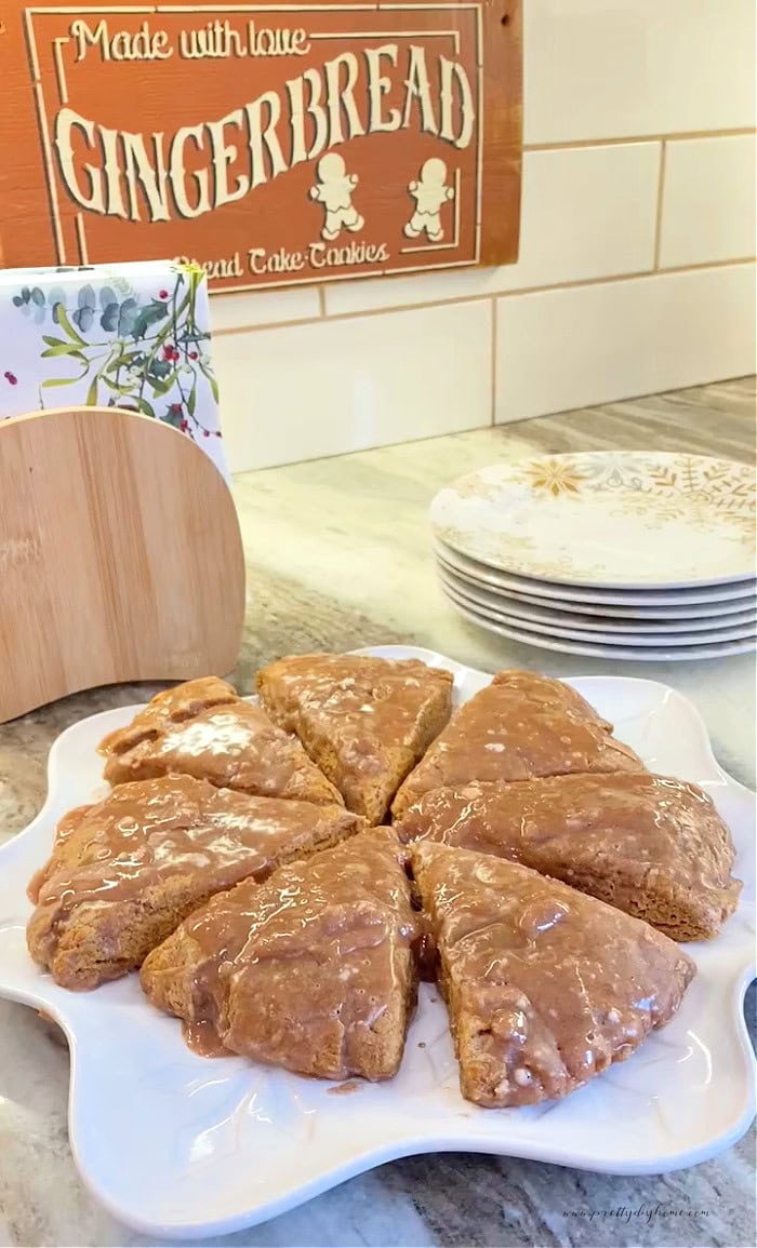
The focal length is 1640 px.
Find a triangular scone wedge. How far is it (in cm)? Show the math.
Pixel: (598, 842)
Edges: (421, 799), (739, 882)
Size in pixels = sqrt((739 - 421)**2 + (882 - 799)**2) = 329 px
True size ~ 11.1 cm
Depth = focal length * true size / size in pixels = 1640 * 11.1 / 329 = 55.3 cm
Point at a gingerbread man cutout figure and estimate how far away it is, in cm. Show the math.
Pixel: (336, 196)
Edges: (329, 152), (337, 238)
Size in pixels = sqrt((337 - 329)**2 + (238 - 152)**2) = 86 px
True size ~ 4.5 cm
Depth = focal length * true size / size in pixels = 1640 * 4.5 / 86 = 85.8 cm
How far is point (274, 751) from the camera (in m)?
0.60
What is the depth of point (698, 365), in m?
1.06
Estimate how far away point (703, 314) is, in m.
1.04
